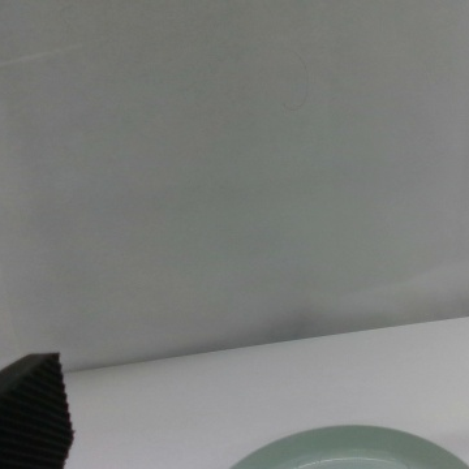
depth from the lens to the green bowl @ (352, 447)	0.418m
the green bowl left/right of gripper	right
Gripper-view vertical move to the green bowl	down
